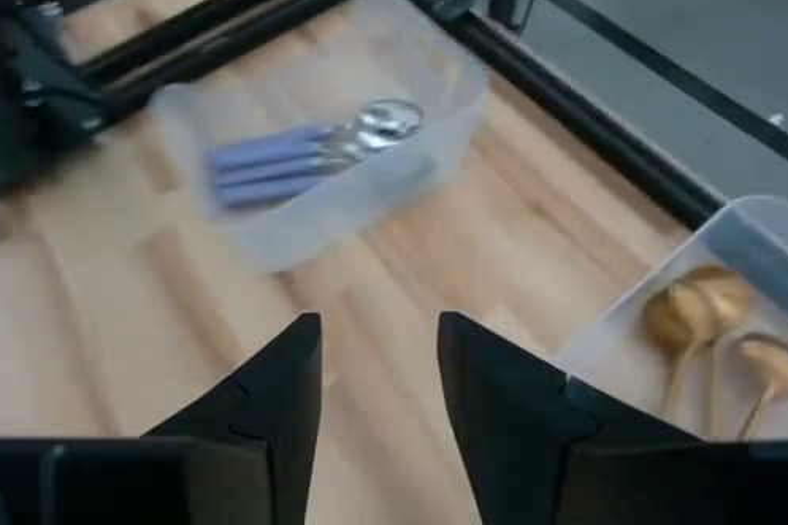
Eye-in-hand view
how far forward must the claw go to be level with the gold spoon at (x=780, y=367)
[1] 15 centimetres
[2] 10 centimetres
[1] 15 centimetres
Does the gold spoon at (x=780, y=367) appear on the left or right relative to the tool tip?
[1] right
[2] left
[1] right
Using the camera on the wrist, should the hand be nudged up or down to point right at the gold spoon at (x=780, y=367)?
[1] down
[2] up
[1] down
